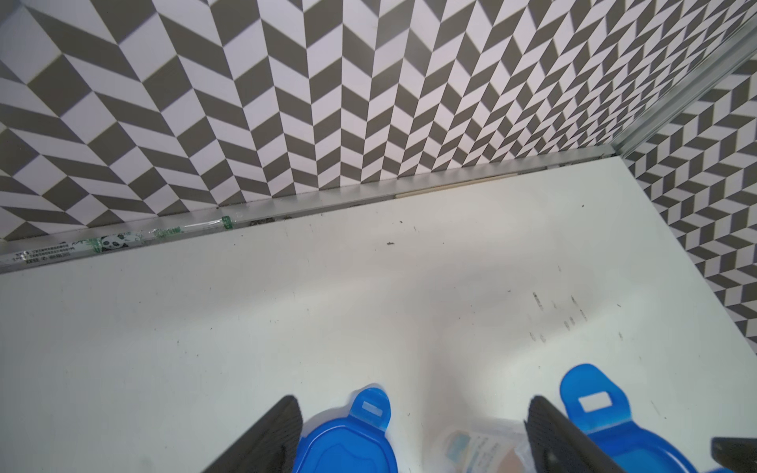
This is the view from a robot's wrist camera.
From the fingertips, the distance to the blue lid seen at (348,445) comes to 15cm.
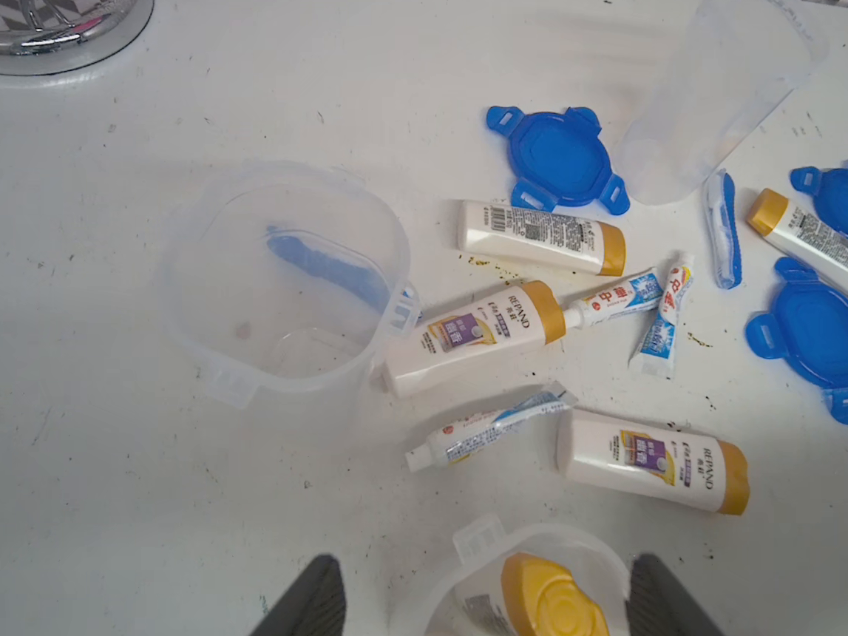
From the fingertips, the distance to the tube seen at (465,436) comes to 20cm.
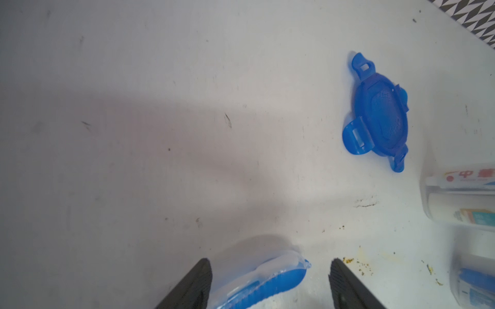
From the fingertips, the distance to the lid seen at (377,131) comes to 17cm.
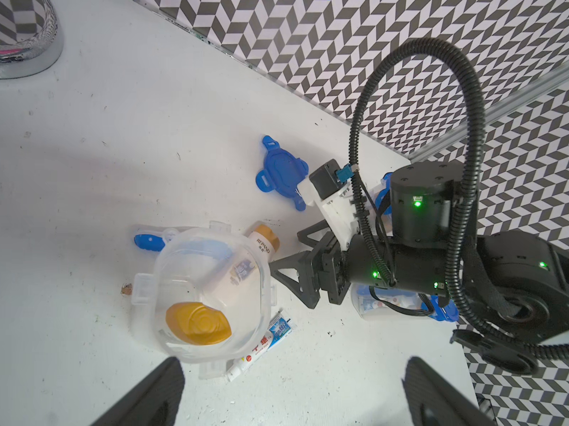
From the fingertips, the distance to the blue lid seen at (286,170) comes to 35cm.
